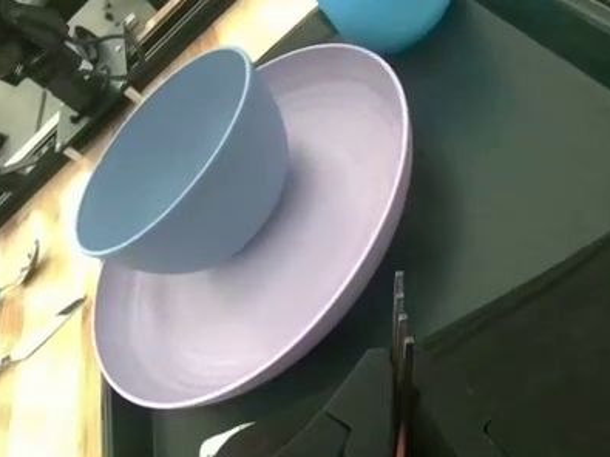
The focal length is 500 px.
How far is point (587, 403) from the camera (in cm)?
17.6
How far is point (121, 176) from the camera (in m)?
0.344
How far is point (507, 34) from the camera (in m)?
0.294
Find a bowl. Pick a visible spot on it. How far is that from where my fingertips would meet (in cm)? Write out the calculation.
Where the fingertips would meet: at (393, 365), depth ≈ 10.9 cm
Bowl: at (221, 169), depth ≈ 24.5 cm
Ahead = object depth - fingertip depth = 24.5 - 10.9 = 13.6 cm
Right of the fingertips ≈ -7.1 cm
Down from the fingertips ≈ -7.3 cm
Straight-line distance = √(ahead² + right² + down²) = √(13.6² + (-7.1)² + (-7.3)²) = 17.0 cm
